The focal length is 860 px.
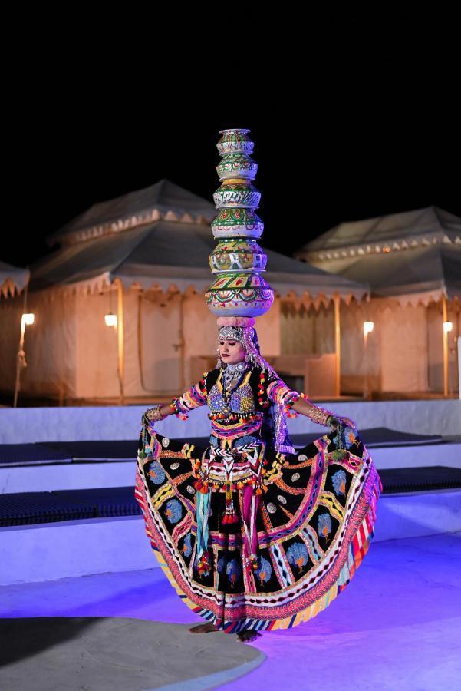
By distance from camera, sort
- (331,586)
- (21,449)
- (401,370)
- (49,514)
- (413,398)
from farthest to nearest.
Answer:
(401,370)
(413,398)
(21,449)
(49,514)
(331,586)

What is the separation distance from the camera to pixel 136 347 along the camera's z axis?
49.3ft

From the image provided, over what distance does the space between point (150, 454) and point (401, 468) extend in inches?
176

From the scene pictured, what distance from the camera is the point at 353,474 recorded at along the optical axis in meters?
4.34

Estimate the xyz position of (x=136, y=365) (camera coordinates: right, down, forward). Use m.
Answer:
(-1.63, 0.34, 15.04)

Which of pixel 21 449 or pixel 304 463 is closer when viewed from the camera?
pixel 304 463

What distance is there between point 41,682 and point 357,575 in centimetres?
269

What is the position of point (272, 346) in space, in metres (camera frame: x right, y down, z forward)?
(0.77, 0.02, 15.77)

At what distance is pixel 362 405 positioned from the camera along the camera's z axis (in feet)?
37.9

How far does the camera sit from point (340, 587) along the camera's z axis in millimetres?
4246

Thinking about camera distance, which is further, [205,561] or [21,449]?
[21,449]

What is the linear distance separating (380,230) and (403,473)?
11.7 m

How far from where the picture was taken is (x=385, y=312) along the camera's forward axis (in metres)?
17.7

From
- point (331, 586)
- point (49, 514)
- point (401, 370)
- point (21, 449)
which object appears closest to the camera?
point (331, 586)

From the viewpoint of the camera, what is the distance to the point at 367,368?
56.9 feet

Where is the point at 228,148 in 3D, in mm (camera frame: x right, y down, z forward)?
(-14, -1159, 5090)

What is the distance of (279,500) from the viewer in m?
4.47

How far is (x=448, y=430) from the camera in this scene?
11984 millimetres

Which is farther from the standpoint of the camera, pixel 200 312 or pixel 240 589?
pixel 200 312

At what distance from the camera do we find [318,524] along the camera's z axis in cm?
437

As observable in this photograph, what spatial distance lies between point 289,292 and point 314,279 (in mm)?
624

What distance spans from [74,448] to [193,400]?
4.36 meters

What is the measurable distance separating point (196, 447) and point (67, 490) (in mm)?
2699
